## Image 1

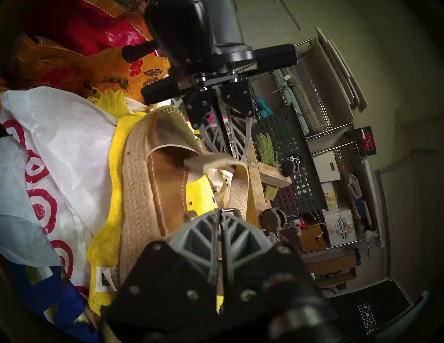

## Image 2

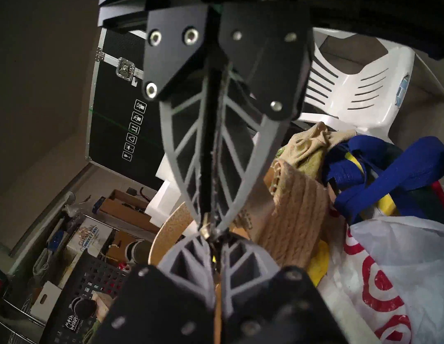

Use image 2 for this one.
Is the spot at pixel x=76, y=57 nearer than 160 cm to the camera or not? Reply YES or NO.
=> NO.
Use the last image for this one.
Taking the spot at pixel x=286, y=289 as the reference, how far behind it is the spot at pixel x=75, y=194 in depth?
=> Roughly 244 cm.
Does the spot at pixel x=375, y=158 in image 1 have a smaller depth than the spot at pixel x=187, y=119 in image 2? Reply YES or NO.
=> NO.
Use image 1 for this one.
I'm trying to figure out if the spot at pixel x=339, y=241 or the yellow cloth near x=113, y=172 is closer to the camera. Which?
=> The yellow cloth near x=113, y=172.
